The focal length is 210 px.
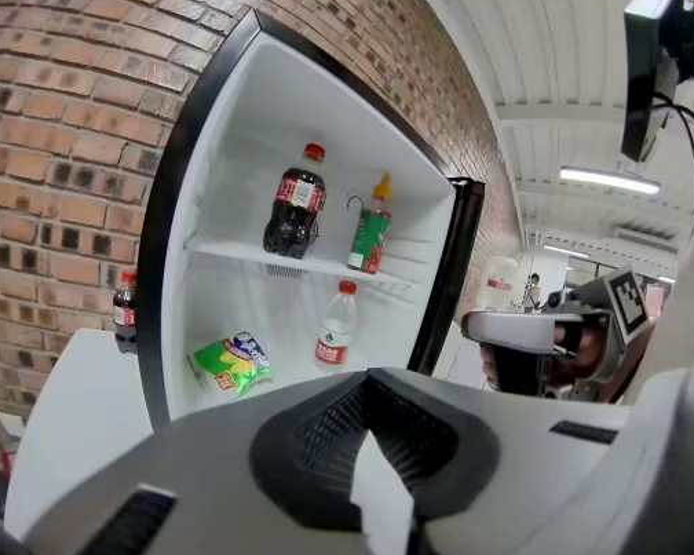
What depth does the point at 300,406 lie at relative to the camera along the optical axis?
70 mm

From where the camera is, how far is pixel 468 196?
33.4cm

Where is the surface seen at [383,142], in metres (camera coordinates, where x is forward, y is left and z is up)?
(0.267, -0.051, 0.197)

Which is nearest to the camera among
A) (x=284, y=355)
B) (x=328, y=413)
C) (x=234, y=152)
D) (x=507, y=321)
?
(x=328, y=413)

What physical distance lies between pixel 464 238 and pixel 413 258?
10.6 centimetres

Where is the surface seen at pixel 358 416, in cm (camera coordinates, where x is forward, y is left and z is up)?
(9.1, -0.5, -6.8)

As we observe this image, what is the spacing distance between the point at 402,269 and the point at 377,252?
98mm

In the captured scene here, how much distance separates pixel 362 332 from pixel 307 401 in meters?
0.418

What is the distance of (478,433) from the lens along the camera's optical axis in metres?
0.047

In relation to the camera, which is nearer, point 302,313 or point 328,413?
point 328,413

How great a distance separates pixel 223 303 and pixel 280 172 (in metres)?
0.231

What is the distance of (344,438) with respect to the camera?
8.0cm

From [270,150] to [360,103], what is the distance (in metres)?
0.168

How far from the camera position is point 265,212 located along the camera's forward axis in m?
0.319

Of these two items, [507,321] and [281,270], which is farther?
[281,270]

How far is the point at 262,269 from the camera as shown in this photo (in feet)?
1.114

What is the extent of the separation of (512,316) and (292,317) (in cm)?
35.1

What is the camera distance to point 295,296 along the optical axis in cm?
38.7

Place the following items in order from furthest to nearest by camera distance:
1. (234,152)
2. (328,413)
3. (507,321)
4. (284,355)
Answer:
1. (284,355)
2. (234,152)
3. (507,321)
4. (328,413)

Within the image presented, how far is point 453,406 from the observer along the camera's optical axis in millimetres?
62

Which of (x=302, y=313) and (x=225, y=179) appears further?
(x=302, y=313)

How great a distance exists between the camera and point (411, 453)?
0.230 ft

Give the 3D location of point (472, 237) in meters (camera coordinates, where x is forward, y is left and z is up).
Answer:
(0.336, -0.228, 0.072)
